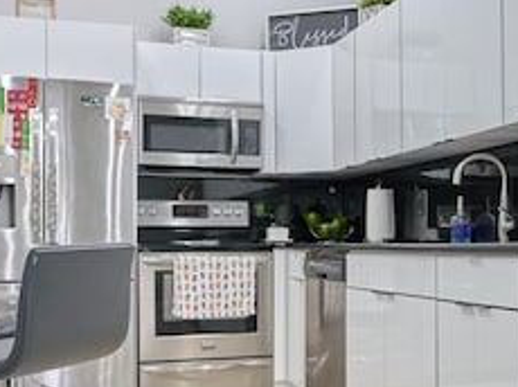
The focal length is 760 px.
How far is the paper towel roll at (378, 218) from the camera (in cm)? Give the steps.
Edge pixels: (379, 186), (379, 243)
Real size ≈ 32.2 cm
Size in pixels = 243 - 186 = 57 px
Depth = focal length × real size / size in pixels = 760 × 32.2 / 57 = 429.3 cm
